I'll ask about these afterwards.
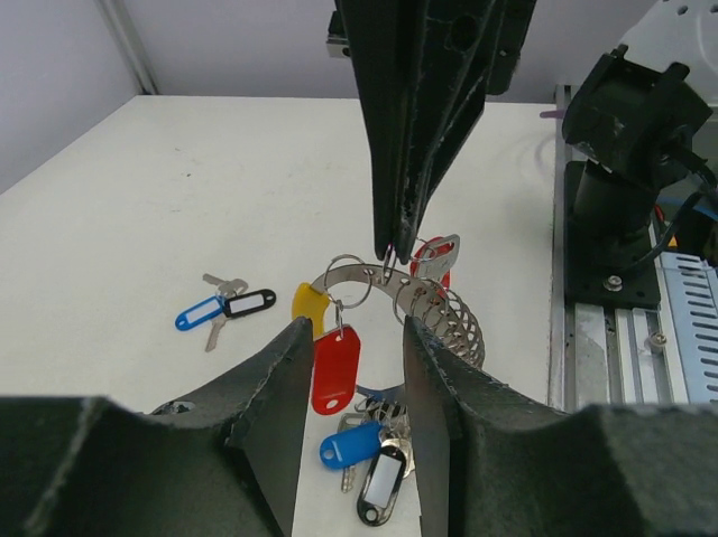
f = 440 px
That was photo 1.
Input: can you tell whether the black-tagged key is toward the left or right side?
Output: left
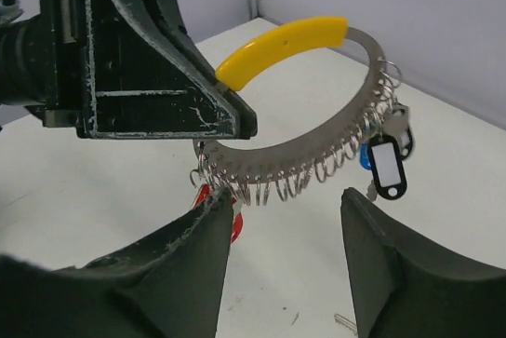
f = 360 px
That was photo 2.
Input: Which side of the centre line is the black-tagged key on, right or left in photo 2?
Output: right
